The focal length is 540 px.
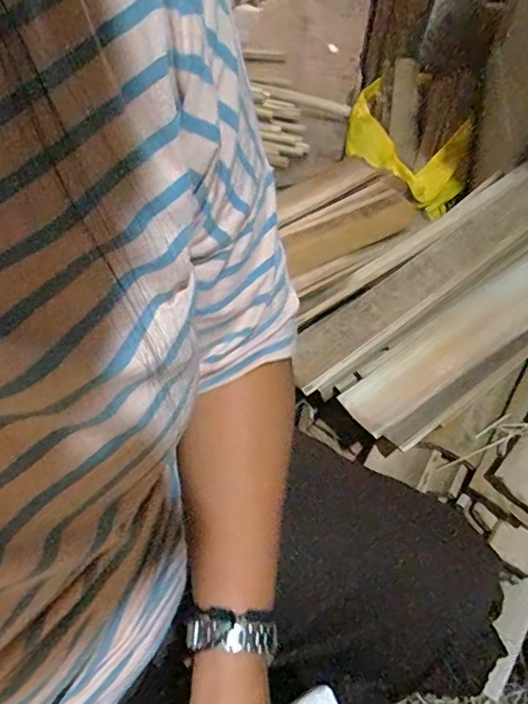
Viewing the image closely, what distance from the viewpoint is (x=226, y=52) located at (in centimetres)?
24.7

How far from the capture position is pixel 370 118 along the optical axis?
1.019 meters

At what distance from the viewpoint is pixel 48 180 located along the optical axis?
0.180m

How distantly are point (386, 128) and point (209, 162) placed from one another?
2.978 feet

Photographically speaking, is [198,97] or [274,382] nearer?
[198,97]

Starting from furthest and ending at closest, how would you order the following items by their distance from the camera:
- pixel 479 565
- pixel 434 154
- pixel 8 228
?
pixel 434 154 → pixel 479 565 → pixel 8 228

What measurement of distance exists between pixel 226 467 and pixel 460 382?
1.063 ft

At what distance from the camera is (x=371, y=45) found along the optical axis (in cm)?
122.3

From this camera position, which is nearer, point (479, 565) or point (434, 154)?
point (479, 565)

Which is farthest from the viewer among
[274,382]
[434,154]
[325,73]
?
[325,73]

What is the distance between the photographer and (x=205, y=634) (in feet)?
0.973

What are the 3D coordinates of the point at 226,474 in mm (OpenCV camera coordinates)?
(-23, 75, 333)

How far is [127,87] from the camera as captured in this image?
0.664 feet

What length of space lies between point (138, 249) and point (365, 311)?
0.448 meters

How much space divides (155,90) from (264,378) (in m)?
0.196

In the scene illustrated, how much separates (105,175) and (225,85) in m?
0.083

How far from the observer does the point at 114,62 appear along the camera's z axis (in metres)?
0.197

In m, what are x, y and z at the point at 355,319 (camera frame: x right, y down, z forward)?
(0.106, -0.038, 0.627)

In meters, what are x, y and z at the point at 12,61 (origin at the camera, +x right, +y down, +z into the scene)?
(-0.078, -0.090, 0.168)

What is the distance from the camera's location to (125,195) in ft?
0.681

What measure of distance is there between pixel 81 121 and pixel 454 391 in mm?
469

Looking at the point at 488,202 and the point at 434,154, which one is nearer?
the point at 488,202

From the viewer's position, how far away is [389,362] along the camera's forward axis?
590mm
